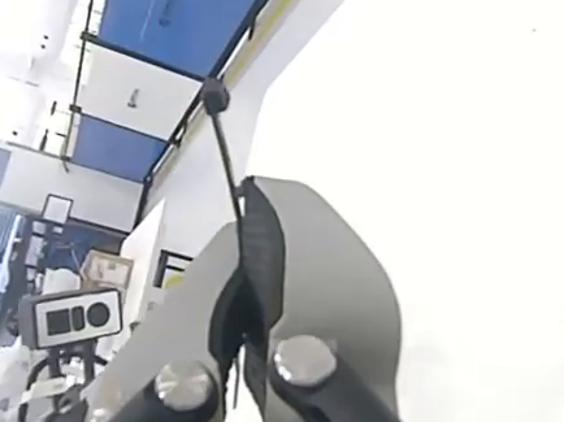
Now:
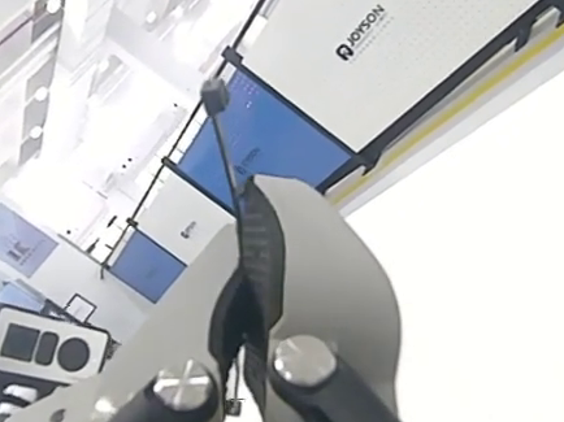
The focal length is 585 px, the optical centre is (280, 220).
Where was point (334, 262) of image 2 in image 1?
moved
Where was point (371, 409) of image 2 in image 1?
on the gripper
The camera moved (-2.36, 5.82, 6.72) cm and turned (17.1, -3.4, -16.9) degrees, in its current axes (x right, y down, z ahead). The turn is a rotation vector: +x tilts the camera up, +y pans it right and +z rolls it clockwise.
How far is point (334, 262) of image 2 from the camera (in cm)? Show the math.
In image 1: it moved, so can't triangulate
Depth by eye ~ 10.6 cm
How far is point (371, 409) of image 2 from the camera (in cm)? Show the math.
In image 1: it moves with the camera, so can't triangulate
Depth by eye ~ 7.9 cm
